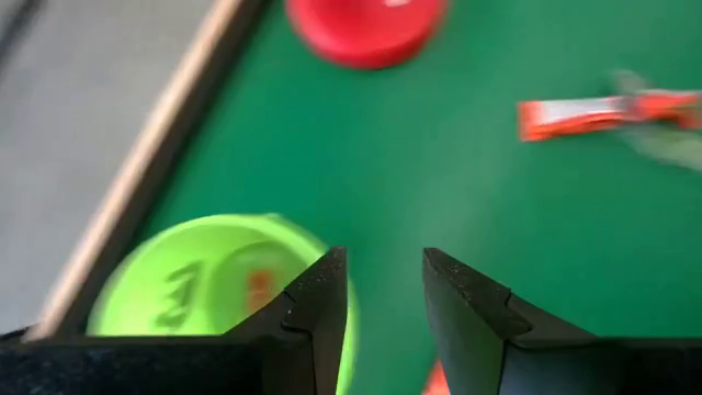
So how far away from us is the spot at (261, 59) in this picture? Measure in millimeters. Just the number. 336
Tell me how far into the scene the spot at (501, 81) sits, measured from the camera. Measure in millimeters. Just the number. 342
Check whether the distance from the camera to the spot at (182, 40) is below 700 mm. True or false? False
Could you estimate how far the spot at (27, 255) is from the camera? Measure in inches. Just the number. 43.8
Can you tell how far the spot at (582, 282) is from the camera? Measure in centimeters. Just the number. 32.9
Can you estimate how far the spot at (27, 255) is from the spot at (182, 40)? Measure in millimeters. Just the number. 846
